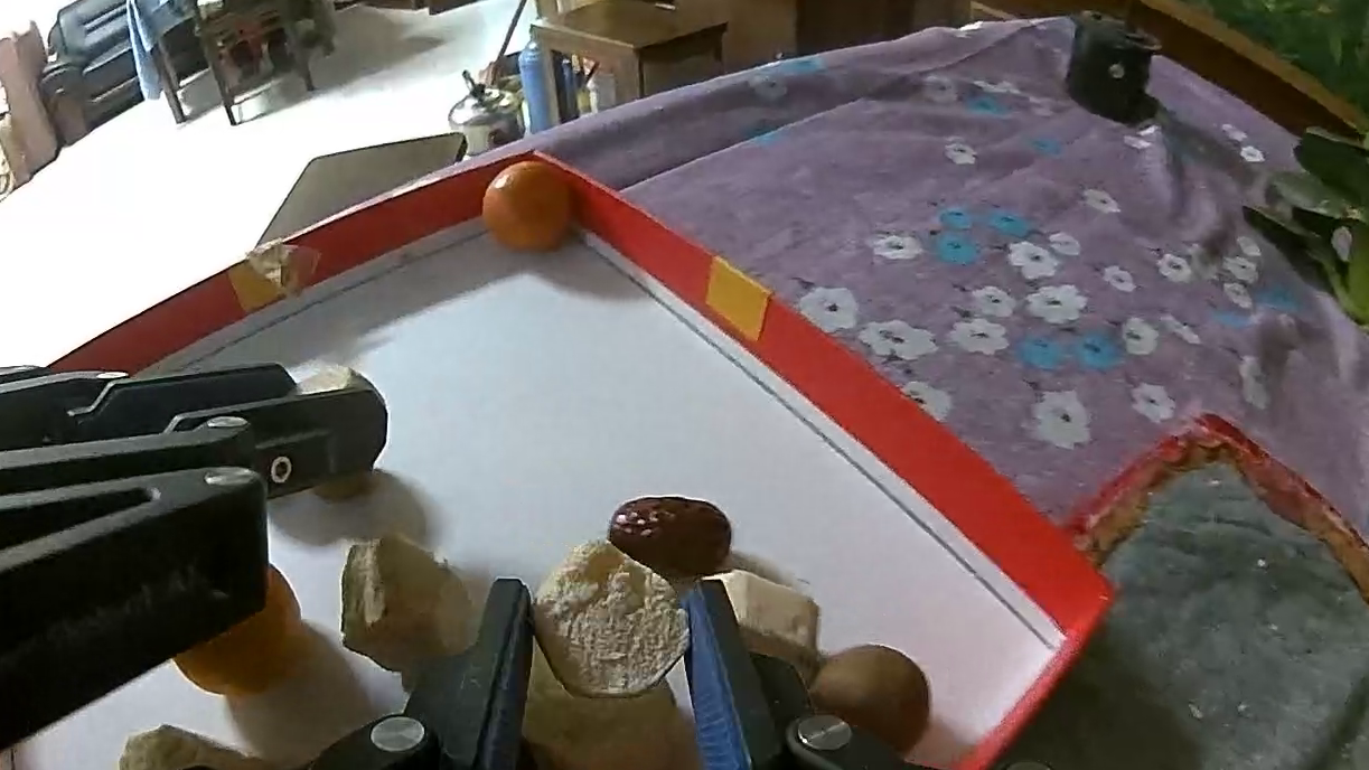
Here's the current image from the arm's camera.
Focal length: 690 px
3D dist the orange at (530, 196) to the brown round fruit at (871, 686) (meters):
0.20
